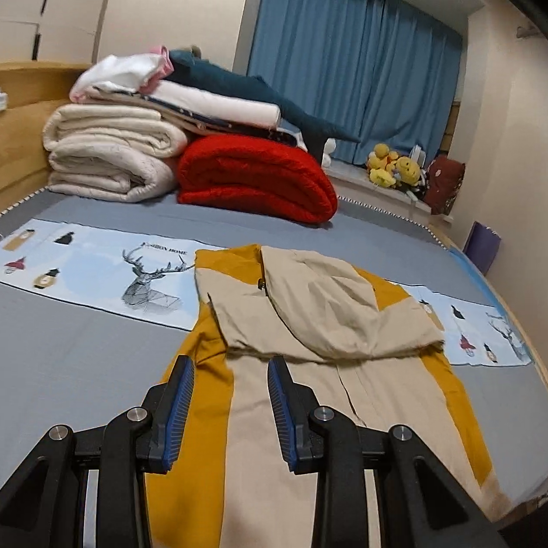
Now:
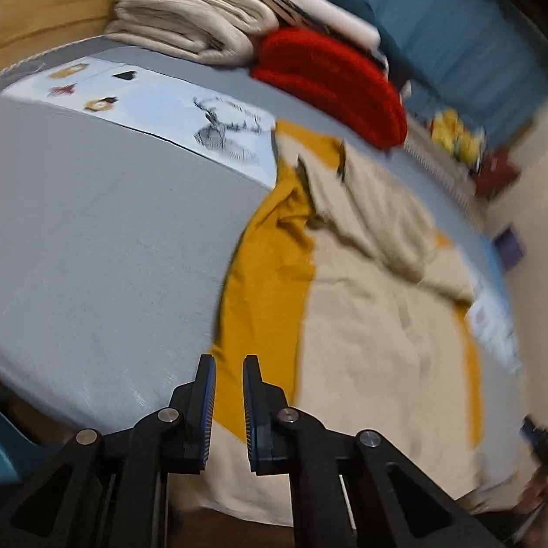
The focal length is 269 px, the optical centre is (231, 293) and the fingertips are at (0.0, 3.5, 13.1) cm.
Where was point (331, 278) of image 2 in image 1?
[249, 404]
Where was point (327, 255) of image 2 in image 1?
[247, 382]
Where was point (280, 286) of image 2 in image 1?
[200, 428]
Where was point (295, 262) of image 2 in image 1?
[211, 402]
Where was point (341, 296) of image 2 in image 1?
[264, 417]
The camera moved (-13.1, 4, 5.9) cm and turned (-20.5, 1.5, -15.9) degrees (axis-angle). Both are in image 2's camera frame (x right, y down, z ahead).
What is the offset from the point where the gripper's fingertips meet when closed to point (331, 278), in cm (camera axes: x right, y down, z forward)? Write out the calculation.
Same point in image 1: (249, 404)
Lens distortion: small
With the camera's turn undone = (249, 404) rotated by (20.5, -1.5, 15.9) degrees = (225, 303)
Parallax in x = 225 - 331 = -106 px
Pixels from centre = 225 - 231 = -6 px
Depth = (focal length · move right - pixels from centre · move ahead) / parallax = (269 · (-13.1) - (-6) · 5.9) / (-106) = (-3523.9 - (-35.4)) / (-106) = -3488.5 / (-106) = 32.9 cm
Right of the camera ≈ 12.9 cm
Down from the camera ≈ -2.0 cm
Offset = (right, down, depth) - fingertips = (12.9, -2.0, 32.9) - (0.0, 3.5, 13.1) = (12.9, -5.5, 19.8) cm
Is that point where the fingertips would close? no
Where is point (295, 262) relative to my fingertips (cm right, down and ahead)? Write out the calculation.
Same point in image 1: (211, 402)
Lens distortion: small
With the camera's turn undone = (211, 402) rotated by (20.5, -1.5, 15.9) degrees = (191, 292)
Parallax in x = 191 - 295 = -104 px
Pixels from centre = 191 - 231 = -40 px
Depth = (focal length · move right - pixels from centre · move ahead) / parallax = (269 · (-13.1) - (-40) · 5.9) / (-104) = (-3523.9 - (-236)) / (-104) = -3287.9 / (-104) = 31.6 cm
Right of the camera = (x - centre x) · depth / focal length = (295 - 231) · 31.6 / 269 = 7.5 cm
Down from the camera = (y - centre y) · depth / focal length = (262 - 293) · 31.6 / 269 = -3.6 cm
Offset = (right, down, depth) - fingertips = (7.5, -3.6, 31.6) - (0.0, 3.5, 13.1) = (7.5, -7.1, 18.5) cm
Is that point where the fingertips would close? no
